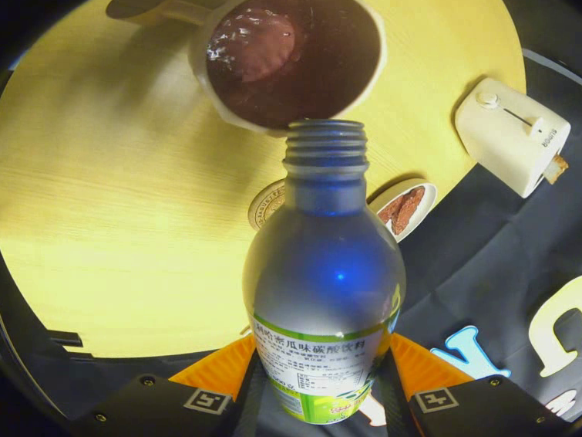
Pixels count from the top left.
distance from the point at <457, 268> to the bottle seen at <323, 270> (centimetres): 65.5
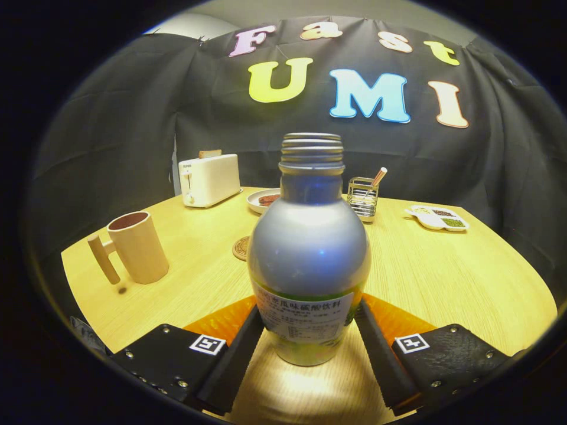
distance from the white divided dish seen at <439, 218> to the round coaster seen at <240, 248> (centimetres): 46.6
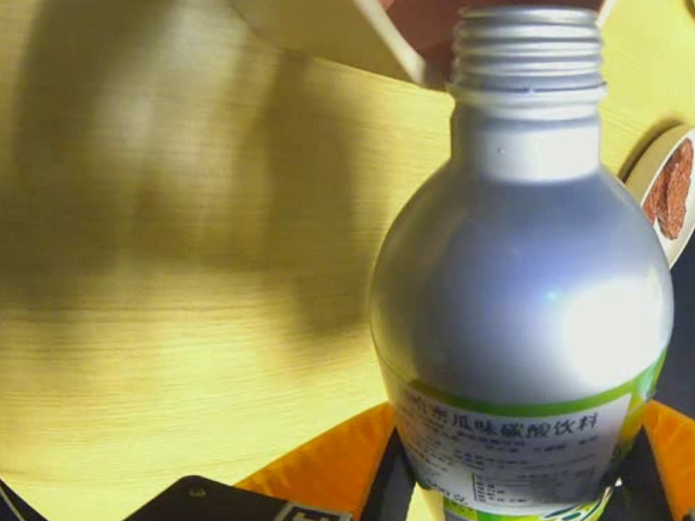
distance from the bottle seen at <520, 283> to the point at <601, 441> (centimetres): 5.0
